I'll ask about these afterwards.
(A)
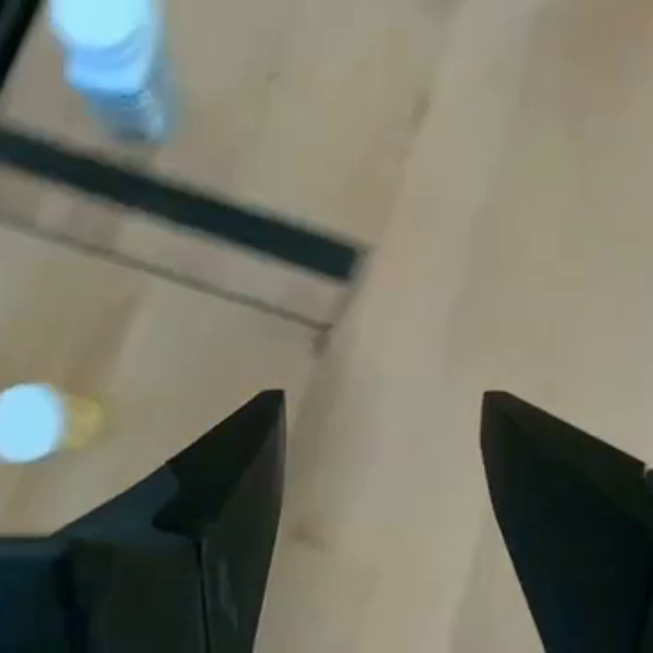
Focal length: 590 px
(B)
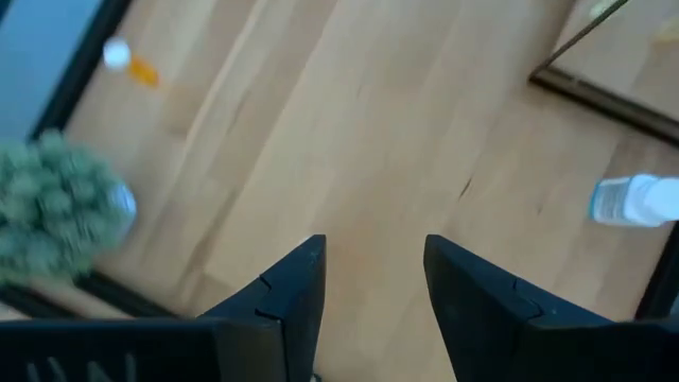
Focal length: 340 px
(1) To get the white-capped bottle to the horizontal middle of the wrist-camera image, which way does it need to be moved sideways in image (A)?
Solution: right
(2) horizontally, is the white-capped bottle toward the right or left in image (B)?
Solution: right
